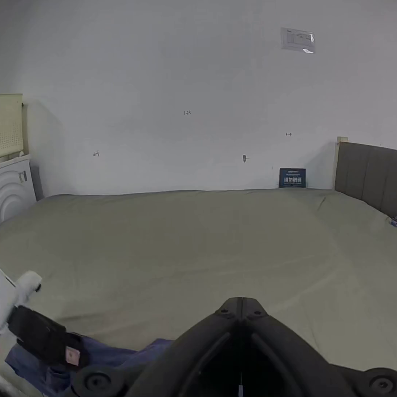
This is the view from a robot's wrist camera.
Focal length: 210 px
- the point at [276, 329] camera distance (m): 0.07
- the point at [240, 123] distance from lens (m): 1.14
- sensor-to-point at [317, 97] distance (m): 1.02
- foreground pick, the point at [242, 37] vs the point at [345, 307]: point at [345, 307]
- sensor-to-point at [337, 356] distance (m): 0.21
